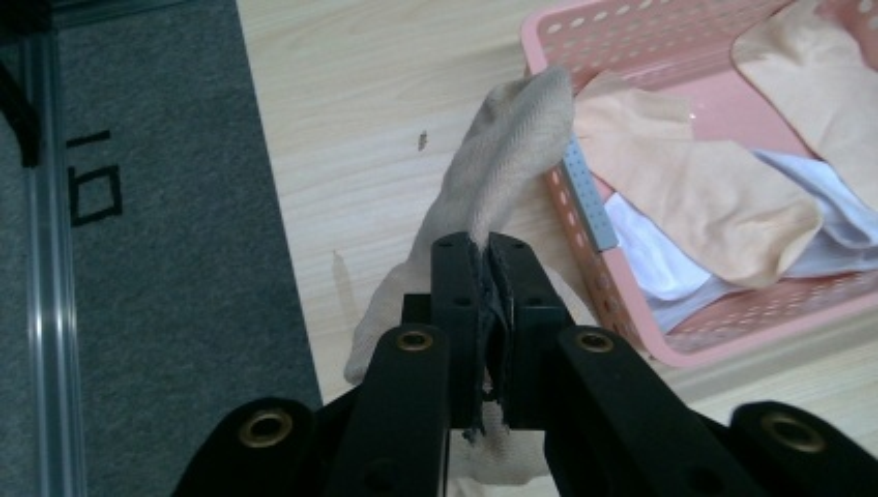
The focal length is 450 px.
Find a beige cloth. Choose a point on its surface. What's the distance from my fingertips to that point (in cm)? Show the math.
Where the fingertips would meet: pixel (477, 278), depth ≈ 11.4 cm
Beige cloth: pixel (736, 214), depth ≈ 29.2 cm
Forward = object depth − fingertip depth = 29.2 − 11.4 = 17.8 cm
Right of the fingertips ≈ 18.5 cm
Down from the fingertips ≈ -3.0 cm
Straight-line distance = √(forward² + right² + down²) = √(17.8² + 18.5² + (-3.0)²) = 25.8 cm
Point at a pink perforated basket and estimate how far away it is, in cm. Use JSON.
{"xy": [659, 40], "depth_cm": 31.8}
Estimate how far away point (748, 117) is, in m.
0.334
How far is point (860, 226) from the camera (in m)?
0.277
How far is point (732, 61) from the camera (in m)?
0.343
